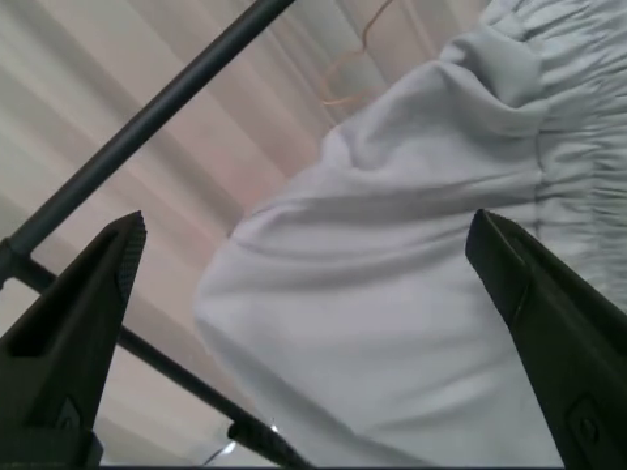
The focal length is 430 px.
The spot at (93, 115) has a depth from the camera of 0.981 m.
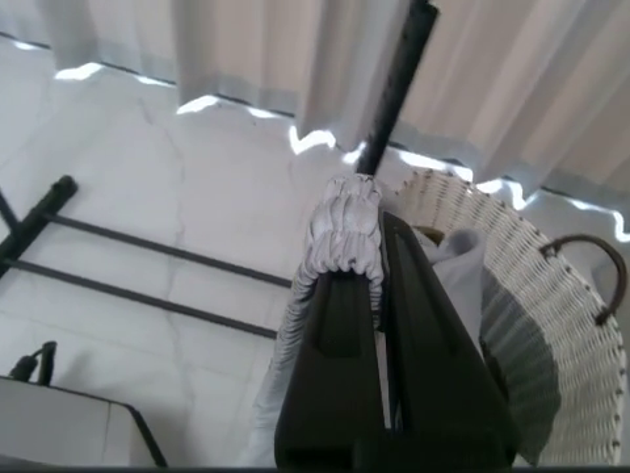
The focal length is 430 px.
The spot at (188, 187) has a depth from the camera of 1.244 m.
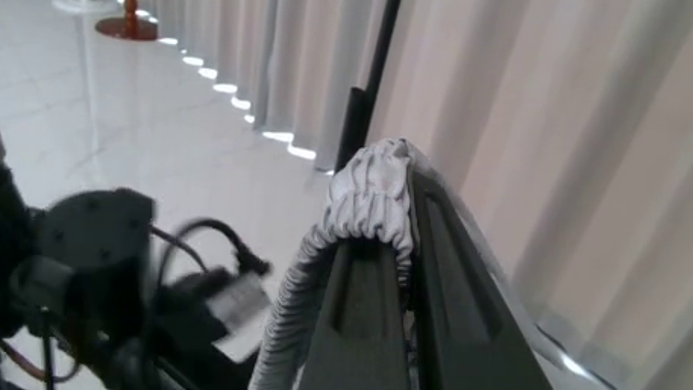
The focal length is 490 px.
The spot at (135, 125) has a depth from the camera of 2.142 m.
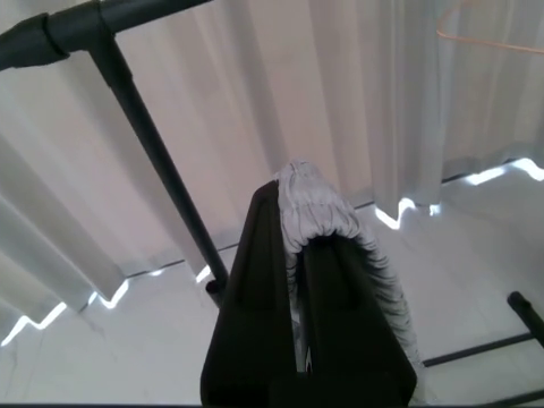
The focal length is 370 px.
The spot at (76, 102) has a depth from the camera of 0.992 m.
